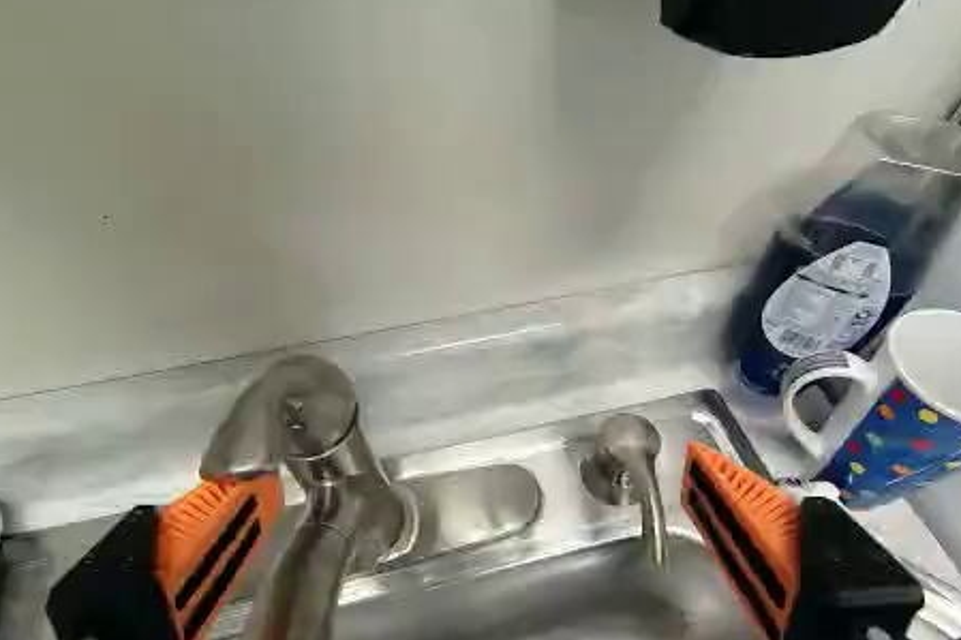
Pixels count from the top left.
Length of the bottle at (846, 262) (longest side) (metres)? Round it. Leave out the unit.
0.21
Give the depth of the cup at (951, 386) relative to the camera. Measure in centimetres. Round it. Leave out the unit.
29
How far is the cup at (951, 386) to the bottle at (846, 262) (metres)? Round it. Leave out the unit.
0.09
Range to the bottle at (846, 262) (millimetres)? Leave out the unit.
306
